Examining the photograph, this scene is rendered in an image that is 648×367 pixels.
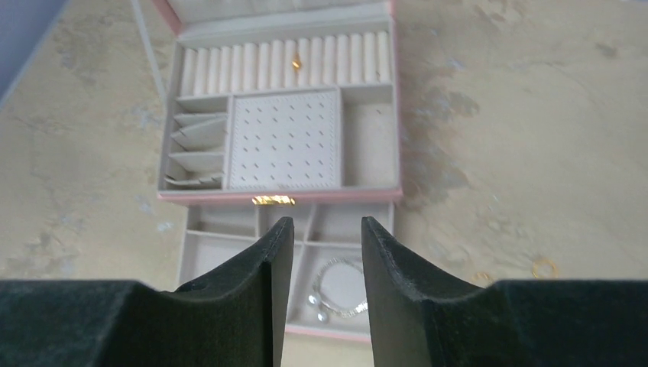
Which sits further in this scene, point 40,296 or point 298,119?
point 298,119

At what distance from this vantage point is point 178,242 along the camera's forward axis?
38.4 cm

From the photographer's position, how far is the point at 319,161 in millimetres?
300

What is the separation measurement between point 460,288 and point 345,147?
26.1 centimetres

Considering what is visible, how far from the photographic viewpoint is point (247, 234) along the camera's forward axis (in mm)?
365

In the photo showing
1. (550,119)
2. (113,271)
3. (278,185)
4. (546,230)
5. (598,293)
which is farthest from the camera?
(113,271)

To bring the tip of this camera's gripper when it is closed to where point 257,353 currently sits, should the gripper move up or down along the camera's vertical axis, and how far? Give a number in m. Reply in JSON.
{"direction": "down", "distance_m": 0.022}

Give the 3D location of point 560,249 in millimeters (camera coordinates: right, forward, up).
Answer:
(226, 322, -59)

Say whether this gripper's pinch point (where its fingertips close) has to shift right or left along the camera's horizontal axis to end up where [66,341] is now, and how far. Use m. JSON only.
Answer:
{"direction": "left", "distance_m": 0.023}

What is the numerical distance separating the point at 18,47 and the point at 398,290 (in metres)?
0.693

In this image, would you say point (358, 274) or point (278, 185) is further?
point (358, 274)

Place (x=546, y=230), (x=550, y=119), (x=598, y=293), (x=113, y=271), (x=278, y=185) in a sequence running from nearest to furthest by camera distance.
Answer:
1. (x=598, y=293)
2. (x=278, y=185)
3. (x=546, y=230)
4. (x=550, y=119)
5. (x=113, y=271)

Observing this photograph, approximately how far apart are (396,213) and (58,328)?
1.107ft

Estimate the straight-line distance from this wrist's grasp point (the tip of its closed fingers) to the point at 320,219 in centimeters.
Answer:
20.4

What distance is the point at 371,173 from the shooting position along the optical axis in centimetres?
32.0

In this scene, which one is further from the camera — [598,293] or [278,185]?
[278,185]

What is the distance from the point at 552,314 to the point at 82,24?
0.639 meters

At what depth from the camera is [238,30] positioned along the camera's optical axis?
1.102 feet

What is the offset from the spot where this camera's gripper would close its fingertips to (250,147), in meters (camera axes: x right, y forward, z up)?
(-0.074, 0.164, 0.055)

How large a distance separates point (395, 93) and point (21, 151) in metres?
0.504

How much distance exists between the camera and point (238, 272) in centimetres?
8.3

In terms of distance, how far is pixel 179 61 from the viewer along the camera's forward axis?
342 millimetres

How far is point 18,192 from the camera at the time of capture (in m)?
0.433

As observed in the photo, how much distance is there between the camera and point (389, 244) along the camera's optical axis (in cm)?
10.6

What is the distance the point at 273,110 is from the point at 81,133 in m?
0.302

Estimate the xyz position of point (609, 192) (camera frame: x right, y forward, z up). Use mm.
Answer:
(278, 327, -3)

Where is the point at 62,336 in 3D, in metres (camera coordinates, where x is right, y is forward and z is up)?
(-0.025, 0.031, -0.014)
